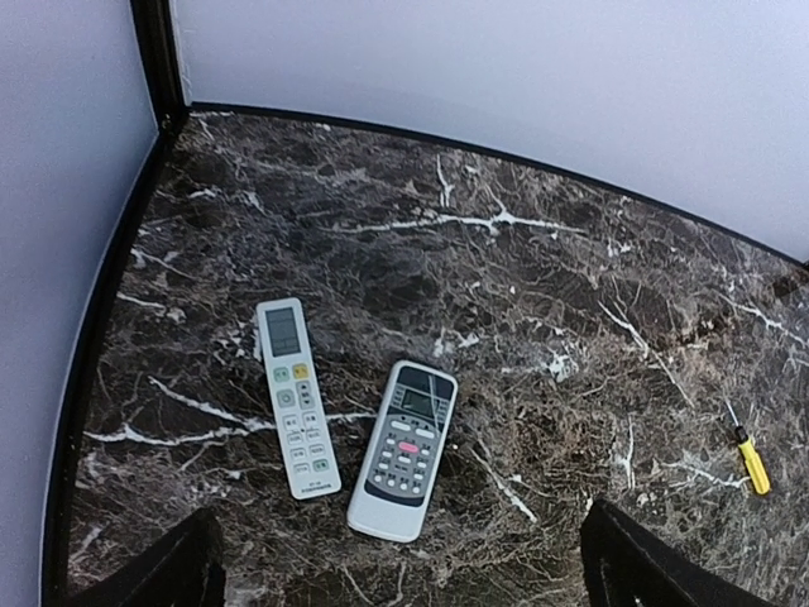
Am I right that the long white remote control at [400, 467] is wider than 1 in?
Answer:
yes
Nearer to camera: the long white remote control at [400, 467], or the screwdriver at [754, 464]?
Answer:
the long white remote control
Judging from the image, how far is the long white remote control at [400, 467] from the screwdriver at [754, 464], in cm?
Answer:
43.7 cm
